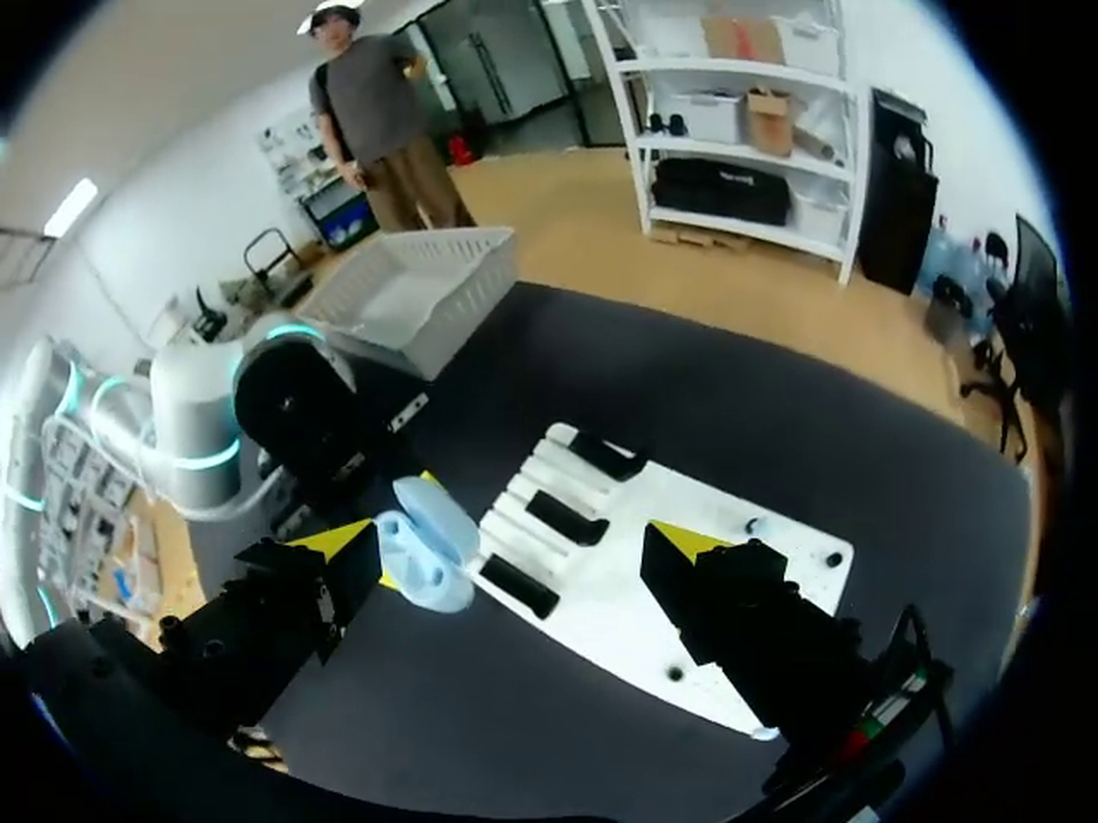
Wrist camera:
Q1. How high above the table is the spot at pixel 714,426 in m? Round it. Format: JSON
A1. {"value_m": 0.00}

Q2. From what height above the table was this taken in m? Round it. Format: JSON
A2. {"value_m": 0.28}

